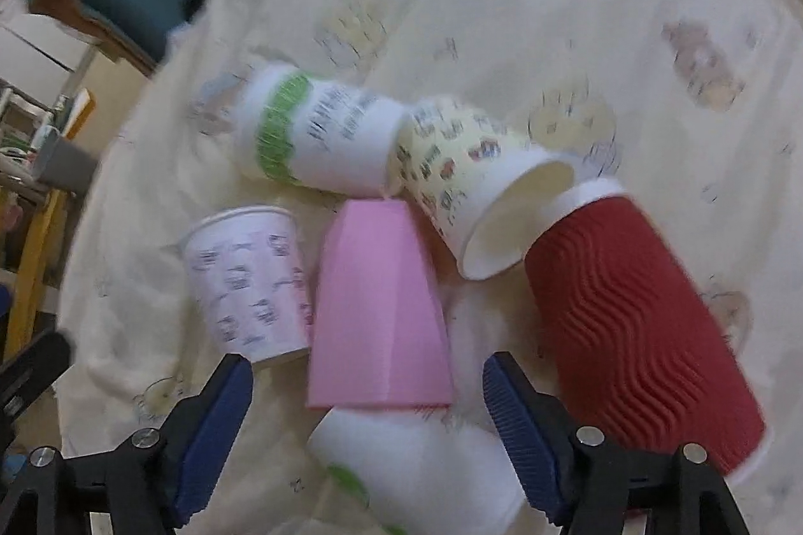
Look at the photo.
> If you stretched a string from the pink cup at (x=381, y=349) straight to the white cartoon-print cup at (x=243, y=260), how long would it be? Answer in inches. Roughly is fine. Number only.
3
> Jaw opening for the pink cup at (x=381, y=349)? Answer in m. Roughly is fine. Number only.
0.05
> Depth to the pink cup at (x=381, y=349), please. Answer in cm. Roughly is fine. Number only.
15
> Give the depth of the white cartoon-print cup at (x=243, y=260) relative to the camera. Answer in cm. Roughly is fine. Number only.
18
